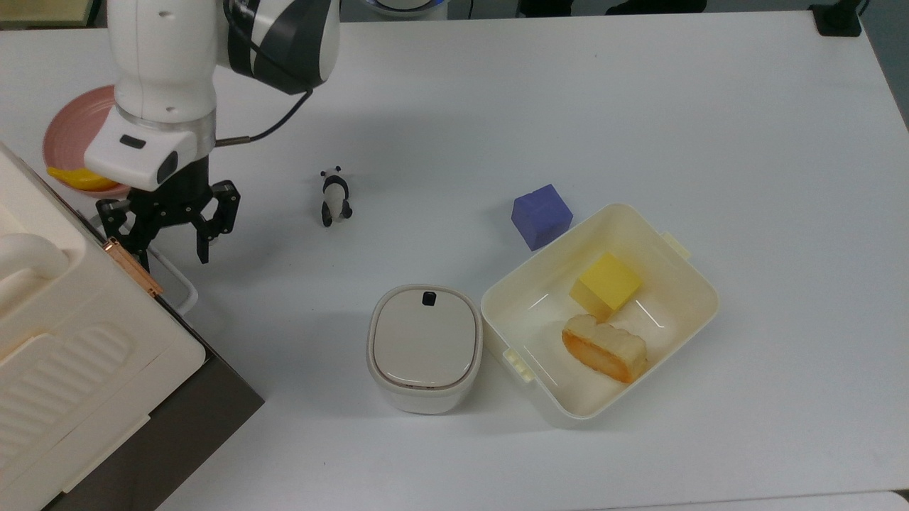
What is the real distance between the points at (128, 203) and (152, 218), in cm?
2.8
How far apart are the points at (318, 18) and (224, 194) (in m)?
0.233
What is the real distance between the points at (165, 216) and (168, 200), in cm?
4.0
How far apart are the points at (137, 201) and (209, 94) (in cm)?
14.8
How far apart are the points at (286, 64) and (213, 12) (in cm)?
7.8
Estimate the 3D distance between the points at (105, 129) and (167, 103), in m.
0.062
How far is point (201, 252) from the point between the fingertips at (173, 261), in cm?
3.3
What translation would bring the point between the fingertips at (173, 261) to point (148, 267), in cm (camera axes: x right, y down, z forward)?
-1.6, 0.6, -3.0
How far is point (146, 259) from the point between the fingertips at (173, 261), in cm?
4.1
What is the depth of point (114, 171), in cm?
54.5
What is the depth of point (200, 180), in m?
0.639
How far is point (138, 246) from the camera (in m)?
0.682
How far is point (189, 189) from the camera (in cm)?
63.4
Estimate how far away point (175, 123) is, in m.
0.567
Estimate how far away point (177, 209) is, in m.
0.675
